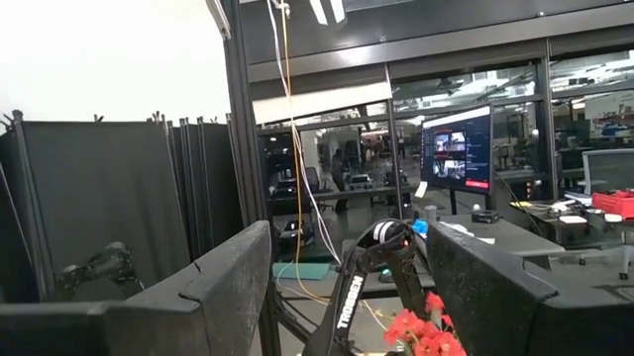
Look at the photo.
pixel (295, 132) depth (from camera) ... 3.617 metres.
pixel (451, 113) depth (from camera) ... 1.322 metres.
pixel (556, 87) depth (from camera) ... 3.186 metres.
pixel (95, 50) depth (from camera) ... 2.288 metres.
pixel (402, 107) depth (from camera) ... 3.440 metres.
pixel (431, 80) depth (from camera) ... 3.343 metres.
